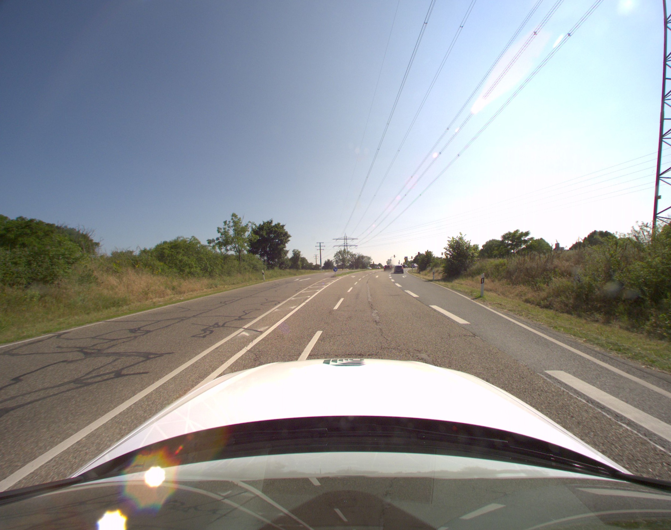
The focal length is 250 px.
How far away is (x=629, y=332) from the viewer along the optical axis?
5.60 metres

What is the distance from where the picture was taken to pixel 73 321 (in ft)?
26.2

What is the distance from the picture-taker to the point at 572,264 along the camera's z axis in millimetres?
11466

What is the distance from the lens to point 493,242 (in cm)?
7885

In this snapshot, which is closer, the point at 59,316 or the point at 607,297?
the point at 607,297

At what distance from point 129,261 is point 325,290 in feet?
38.8

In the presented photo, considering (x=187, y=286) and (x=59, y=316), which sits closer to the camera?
(x=59, y=316)

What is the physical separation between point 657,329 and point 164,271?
21824 mm

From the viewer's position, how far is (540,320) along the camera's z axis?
22.6ft

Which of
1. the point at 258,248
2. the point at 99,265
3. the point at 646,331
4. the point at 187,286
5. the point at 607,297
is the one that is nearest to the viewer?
the point at 646,331

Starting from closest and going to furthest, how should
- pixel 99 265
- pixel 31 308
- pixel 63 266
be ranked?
pixel 31 308
pixel 63 266
pixel 99 265

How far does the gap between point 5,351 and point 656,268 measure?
15.4 m

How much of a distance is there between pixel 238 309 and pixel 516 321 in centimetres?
873

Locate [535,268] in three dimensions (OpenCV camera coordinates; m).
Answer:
(10.68, 0.28, 13.75)

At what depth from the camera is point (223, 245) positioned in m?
27.2

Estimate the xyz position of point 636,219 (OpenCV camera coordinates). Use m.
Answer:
(9.99, -1.45, 8.45)

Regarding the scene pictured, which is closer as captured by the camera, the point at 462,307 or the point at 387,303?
the point at 462,307

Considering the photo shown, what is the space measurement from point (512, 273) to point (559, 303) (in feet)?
25.4

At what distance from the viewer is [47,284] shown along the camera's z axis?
9.66 m

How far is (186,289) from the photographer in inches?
631

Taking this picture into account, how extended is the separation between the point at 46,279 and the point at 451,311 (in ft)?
48.7

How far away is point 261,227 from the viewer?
38.6m

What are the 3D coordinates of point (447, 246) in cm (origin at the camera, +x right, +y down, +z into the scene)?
(1127, -174, 2644)
